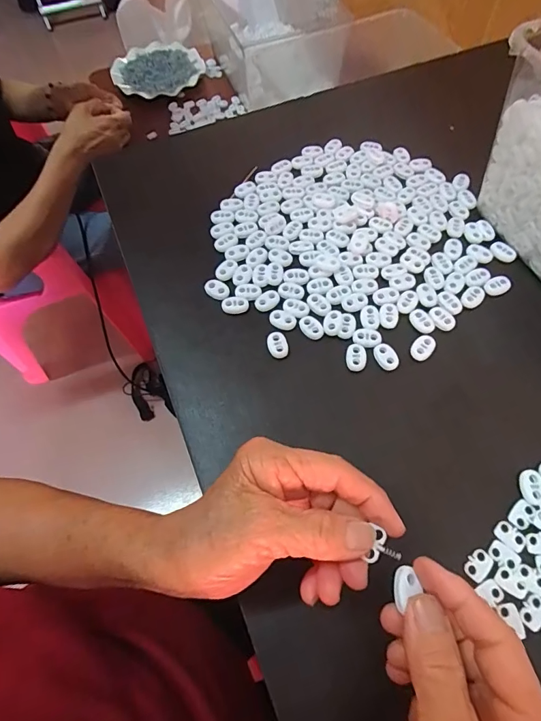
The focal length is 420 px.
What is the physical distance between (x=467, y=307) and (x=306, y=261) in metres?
0.141

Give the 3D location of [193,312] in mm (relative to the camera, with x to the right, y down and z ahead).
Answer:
(-64, -41, 356)

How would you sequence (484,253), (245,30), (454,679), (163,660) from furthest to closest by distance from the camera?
(245,30) > (484,253) > (163,660) > (454,679)

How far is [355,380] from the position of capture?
32.8cm

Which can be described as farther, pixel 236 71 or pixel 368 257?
pixel 236 71

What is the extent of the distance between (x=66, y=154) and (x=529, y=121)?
67.5 centimetres

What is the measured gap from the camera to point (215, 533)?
0.688 ft

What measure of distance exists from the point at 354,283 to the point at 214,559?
0.242 metres

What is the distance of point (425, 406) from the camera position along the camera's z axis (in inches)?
12.58

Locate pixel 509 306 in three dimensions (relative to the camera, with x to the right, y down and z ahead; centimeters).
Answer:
(19.8, -4.6, 34.6)

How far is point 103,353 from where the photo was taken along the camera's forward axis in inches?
52.44

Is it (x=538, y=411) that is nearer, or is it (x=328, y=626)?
(x=328, y=626)

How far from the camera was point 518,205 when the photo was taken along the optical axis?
0.344 metres

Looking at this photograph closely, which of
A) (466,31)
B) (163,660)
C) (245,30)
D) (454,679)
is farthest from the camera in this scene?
(245,30)

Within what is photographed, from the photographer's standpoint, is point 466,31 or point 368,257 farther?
point 466,31

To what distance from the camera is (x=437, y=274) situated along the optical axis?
14.17 inches

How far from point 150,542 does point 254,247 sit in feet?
0.839

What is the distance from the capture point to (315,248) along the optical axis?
379 millimetres

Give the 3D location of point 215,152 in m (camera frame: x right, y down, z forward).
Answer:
(-0.068, -0.260, 0.520)

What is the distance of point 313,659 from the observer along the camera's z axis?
0.253 m

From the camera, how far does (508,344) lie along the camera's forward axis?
33.2cm

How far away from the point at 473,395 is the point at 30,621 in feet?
1.066

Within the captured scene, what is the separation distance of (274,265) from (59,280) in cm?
69.4
